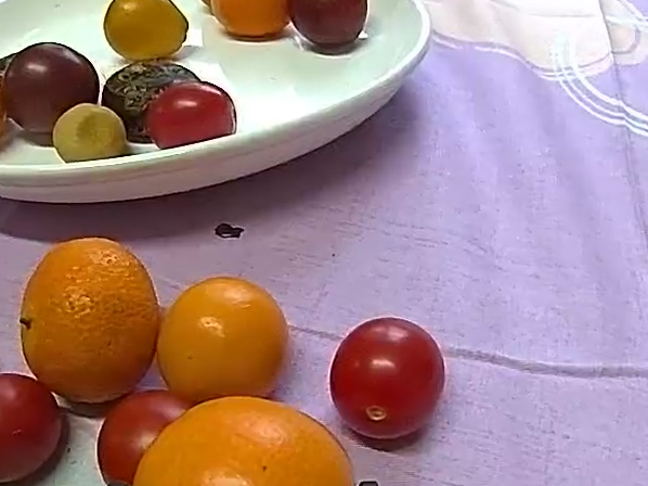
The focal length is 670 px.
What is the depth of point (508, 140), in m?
0.25
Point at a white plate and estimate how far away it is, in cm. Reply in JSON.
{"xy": [293, 94], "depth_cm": 28.1}
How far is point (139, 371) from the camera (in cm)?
17.1
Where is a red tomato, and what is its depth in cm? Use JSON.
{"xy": [389, 369], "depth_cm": 15.6}
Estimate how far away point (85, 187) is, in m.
0.21
